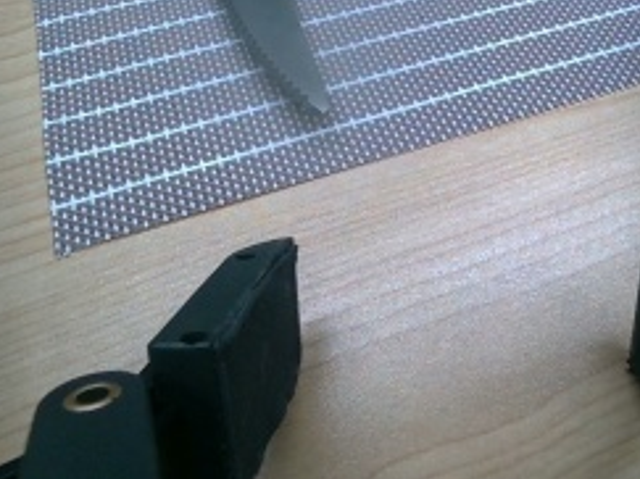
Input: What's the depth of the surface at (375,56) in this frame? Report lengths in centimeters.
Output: The camera is 14.6 cm from the surface at (375,56).
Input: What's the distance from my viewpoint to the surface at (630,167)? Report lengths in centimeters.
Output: That's 12.0 cm.
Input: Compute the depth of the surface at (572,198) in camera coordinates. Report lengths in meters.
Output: I'd say 0.118 m.
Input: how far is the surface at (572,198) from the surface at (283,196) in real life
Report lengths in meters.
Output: About 0.063 m, straight-line.
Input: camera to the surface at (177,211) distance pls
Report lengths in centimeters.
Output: Its depth is about 12.8 cm.
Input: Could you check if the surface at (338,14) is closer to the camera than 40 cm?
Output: Yes
